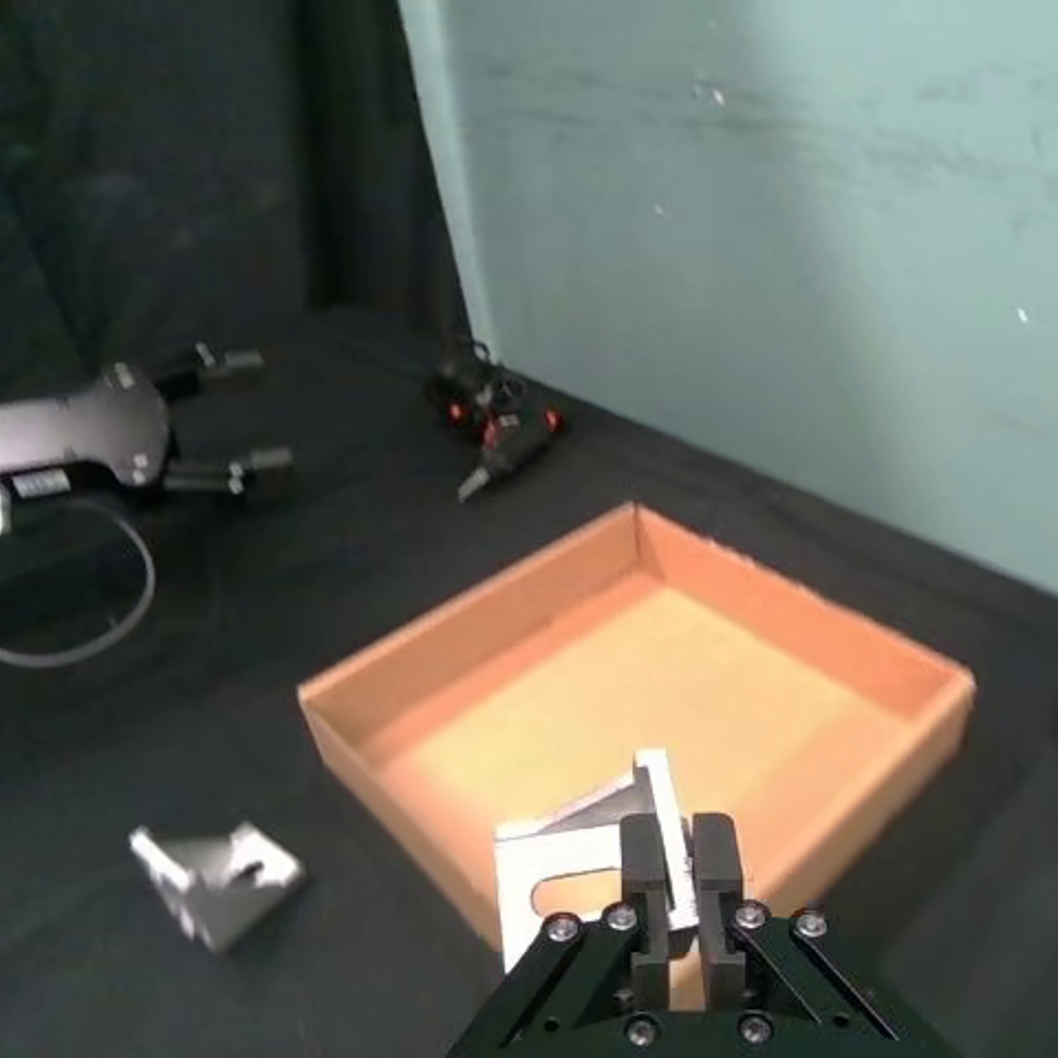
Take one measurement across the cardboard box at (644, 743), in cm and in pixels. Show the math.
True size ≈ 21.3 cm
Opposite edges: (424, 866), (867, 619)
Size in the image = sqrt((867 - 424)^2 + (866 - 619)^2) = 507 px
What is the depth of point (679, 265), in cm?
91.6
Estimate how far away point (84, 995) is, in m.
0.300
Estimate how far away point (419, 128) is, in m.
1.024
